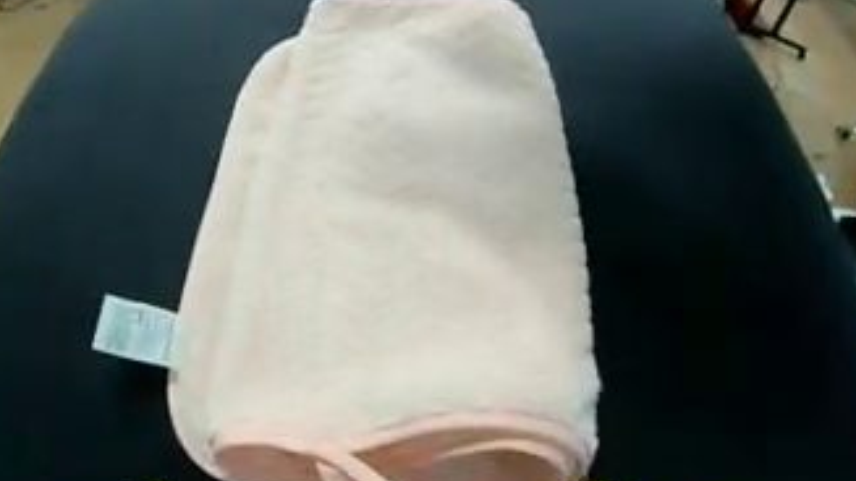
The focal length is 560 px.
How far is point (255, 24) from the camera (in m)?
0.41
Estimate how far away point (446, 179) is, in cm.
28.8
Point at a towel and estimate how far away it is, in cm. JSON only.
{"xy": [388, 241], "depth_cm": 26.7}
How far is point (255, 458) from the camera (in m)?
0.22
